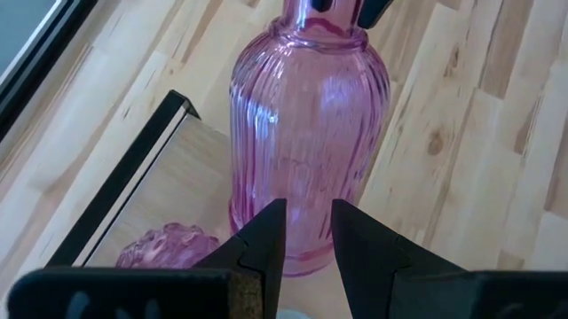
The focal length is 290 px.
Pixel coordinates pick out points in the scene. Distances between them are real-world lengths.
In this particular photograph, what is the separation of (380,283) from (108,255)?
0.175m

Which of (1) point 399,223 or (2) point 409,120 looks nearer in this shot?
(1) point 399,223

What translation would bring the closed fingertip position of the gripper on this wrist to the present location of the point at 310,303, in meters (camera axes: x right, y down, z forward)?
(0.006, 0.072, 0.074)

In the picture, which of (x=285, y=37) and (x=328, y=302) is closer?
(x=285, y=37)

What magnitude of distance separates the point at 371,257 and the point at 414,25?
0.421 metres

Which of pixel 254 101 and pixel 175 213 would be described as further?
pixel 175 213

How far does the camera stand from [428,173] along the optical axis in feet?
1.174

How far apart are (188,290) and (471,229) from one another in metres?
0.401

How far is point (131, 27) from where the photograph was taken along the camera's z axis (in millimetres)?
363

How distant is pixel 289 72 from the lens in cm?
9.5

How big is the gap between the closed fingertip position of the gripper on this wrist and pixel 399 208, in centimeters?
27.2

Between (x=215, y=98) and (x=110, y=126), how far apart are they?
0.127m

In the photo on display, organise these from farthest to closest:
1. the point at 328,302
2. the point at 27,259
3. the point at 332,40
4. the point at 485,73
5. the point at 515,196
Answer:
1. the point at 485,73
2. the point at 515,196
3. the point at 27,259
4. the point at 328,302
5. the point at 332,40

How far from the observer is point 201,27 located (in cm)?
37.0

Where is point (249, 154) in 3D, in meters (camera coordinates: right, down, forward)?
(-0.014, -0.003, 0.112)

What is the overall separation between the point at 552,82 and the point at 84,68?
619mm

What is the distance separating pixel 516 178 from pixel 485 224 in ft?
0.251

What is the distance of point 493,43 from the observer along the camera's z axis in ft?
1.314

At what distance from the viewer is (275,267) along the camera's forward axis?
0.241 ft

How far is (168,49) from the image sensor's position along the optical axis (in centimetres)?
36.2

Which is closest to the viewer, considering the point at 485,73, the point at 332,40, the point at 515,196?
the point at 332,40

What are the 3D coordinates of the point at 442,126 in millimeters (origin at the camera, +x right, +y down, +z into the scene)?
(203, -46, 371)

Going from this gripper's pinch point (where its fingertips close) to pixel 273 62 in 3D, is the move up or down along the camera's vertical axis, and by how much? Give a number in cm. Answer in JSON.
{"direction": "up", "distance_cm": 5.2}

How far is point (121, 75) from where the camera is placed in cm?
35.0

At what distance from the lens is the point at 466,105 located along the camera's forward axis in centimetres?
37.9

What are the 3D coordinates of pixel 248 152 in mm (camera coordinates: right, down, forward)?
(-14, -3, 112)

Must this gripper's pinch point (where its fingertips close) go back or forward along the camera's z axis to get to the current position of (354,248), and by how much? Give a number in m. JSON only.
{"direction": "back", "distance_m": 0.029}
